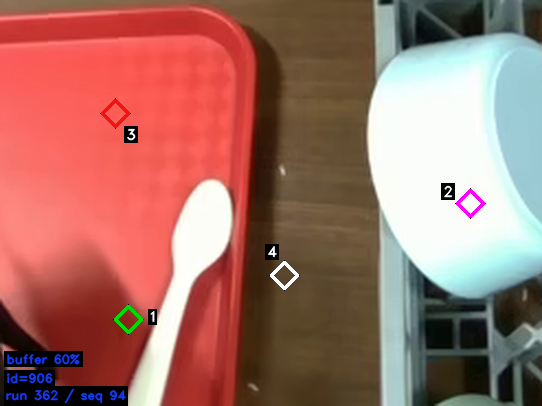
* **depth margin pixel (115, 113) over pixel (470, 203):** 7.3 in.
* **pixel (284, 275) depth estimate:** 15.7 in.
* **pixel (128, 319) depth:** 16.1 in.
